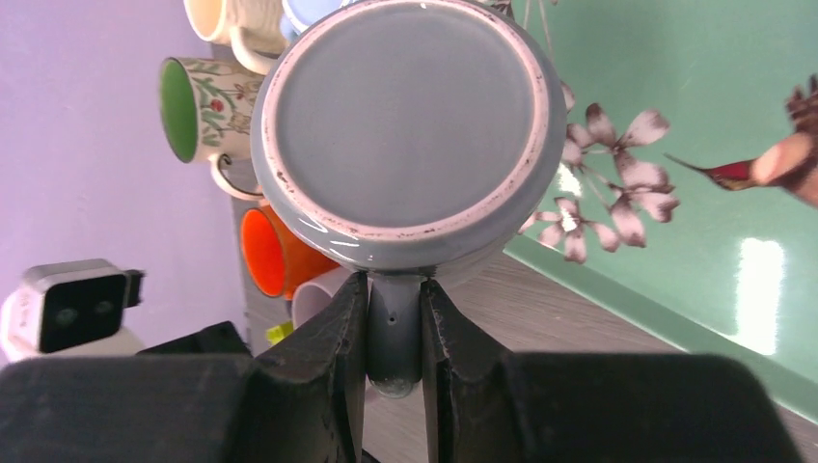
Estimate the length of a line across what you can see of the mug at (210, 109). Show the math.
Physical size ~ 10.8 cm
Endpoints: (210, 59), (211, 174)
Size in the image = sqrt((211 - 210)**2 + (174 - 59)**2) = 115 px
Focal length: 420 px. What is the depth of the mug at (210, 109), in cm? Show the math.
Depth = focal length * physical size / size in the image = 420 * 10.8 / 115 = 39.4 cm
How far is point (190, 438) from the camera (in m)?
0.031
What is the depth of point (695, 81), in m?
0.202
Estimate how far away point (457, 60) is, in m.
0.132
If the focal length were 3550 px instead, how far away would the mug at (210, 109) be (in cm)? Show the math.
Depth = focal length * physical size / size in the image = 3550 * 10.8 / 115 = 333.4 cm
